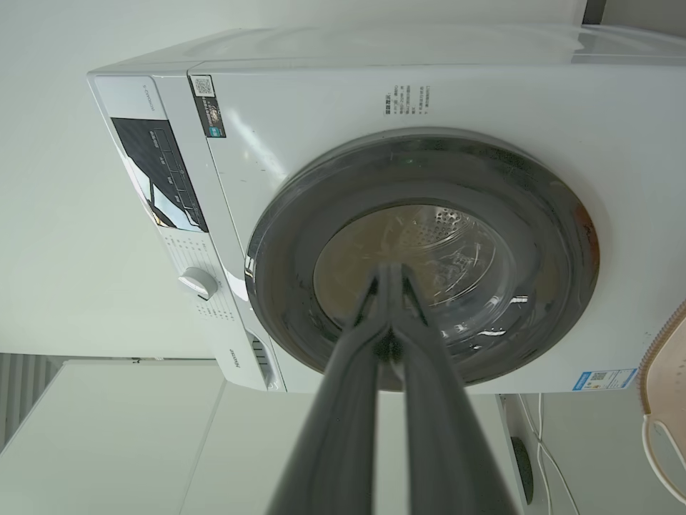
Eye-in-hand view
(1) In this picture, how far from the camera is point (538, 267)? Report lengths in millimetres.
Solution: Close to 452mm.
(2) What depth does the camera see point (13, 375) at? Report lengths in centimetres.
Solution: The depth is 200.2cm.
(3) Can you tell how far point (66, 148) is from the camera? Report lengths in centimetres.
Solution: 113.6cm.
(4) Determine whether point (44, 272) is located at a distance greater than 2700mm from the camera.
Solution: No
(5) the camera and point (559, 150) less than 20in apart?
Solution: Yes
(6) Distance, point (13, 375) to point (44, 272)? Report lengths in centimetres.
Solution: About 97.1cm apart.
